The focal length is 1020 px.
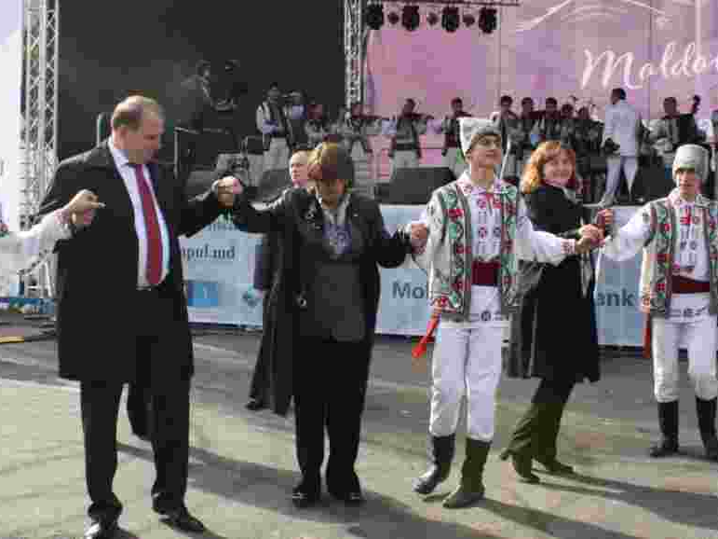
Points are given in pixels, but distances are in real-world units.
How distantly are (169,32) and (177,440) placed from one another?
1350cm

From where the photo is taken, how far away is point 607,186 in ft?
52.4

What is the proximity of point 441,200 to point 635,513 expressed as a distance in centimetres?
173

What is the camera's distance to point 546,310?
550cm

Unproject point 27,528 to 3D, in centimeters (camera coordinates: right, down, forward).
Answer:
(-141, 110, 439)

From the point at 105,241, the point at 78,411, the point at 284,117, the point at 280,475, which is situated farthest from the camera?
the point at 284,117

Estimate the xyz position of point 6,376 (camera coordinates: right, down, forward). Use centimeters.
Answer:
(-299, 90, 872)

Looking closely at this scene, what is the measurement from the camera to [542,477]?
539 centimetres

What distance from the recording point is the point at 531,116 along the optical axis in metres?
16.6

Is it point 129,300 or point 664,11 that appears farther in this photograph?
point 664,11

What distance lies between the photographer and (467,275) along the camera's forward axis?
478 cm

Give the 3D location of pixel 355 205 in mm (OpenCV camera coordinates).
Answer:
(-18, -306, 4879)

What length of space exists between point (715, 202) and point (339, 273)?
96.3 inches

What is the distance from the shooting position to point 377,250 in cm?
479

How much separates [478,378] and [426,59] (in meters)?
16.1

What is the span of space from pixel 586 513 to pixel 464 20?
603 inches

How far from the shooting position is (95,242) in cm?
431

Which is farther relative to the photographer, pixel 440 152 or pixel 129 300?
pixel 440 152

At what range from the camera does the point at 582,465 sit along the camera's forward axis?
5.68 metres

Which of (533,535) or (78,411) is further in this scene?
(78,411)

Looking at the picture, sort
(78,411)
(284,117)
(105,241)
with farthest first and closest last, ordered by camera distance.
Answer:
1. (284,117)
2. (78,411)
3. (105,241)

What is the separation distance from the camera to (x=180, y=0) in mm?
16981

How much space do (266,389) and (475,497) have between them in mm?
1139
